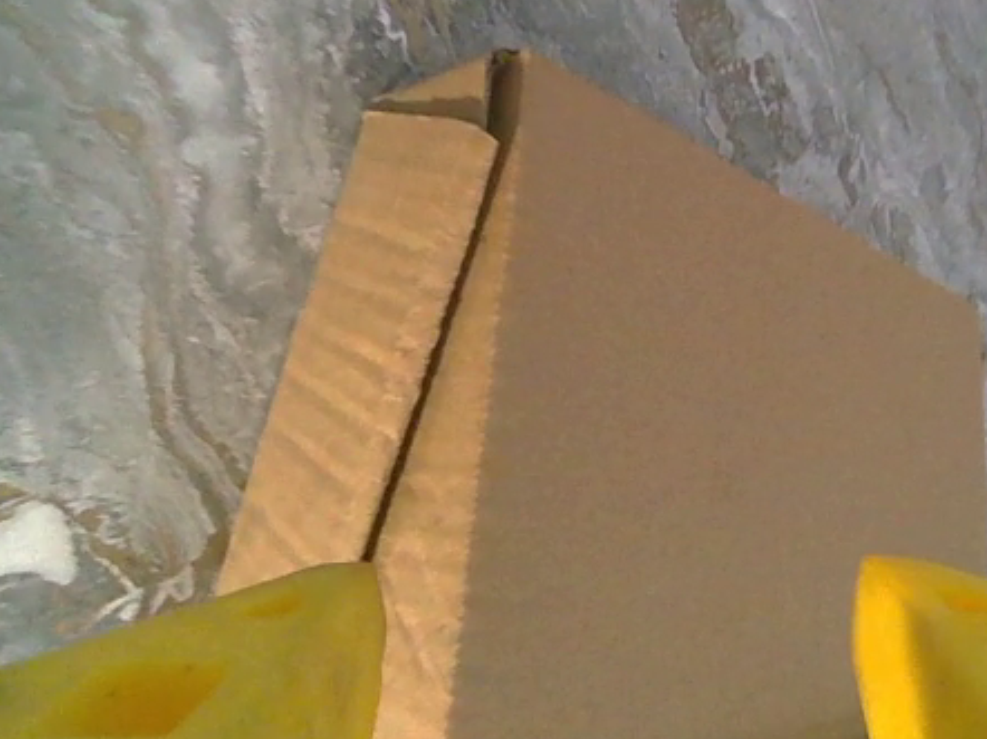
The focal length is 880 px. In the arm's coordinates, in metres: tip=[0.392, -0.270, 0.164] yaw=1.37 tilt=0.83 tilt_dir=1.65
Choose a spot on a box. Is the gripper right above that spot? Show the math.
Box: at (619, 405)
Where the gripper would land: (141, 331)
Error right in the image ≈ 0.073 m
Error up in the image ≈ -0.018 m
Image right, in the arm's axes = (cos(yaw), sin(yaw)) = (cos(1.37), sin(1.37)) = (0.199, 0.980)
Image up, in the arm's axes = (-sin(yaw), cos(yaw)) = (-0.980, 0.199)
Move = error right × image right + error up × image up = 0.073 × (0.199, 0.980) + (-0.018) × (-0.980, 0.199) = (0.032, 0.068) m
Goal = tip + move = (0.392, -0.270) + (0.032, 0.068) = (0.424, -0.202) m
Length of the move = √(0.032² + 0.068²) = 0.075 m
Lined up (within 0.02 m)? 0.075 ≥ 0.02, so no
